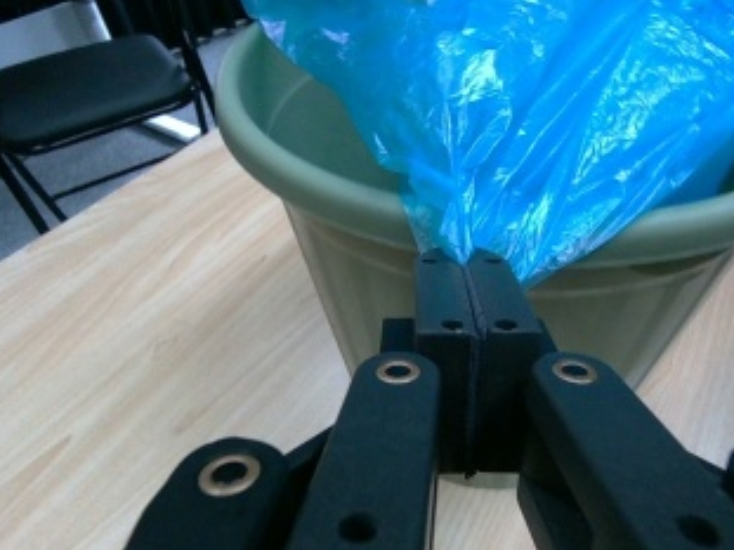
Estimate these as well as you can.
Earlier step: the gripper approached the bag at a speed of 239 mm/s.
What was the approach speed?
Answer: 239 mm/s
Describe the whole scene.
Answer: A black gripper with its jaws closed holds a blue plastic bag at the rim of a greenish bin. The bin stands on a light wood-grain surface. A black chair is on the grey floor in the background.
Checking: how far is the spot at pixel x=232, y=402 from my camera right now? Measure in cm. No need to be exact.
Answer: 32 centimeters
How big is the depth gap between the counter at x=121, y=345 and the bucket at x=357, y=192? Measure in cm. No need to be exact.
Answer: 25 centimeters
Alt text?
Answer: Gripper pinching a blue bag at a bin
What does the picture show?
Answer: A black robotic gripper pinches a shiny blue plastic bag over the edge of a green bin on a wood-grain tabletop.
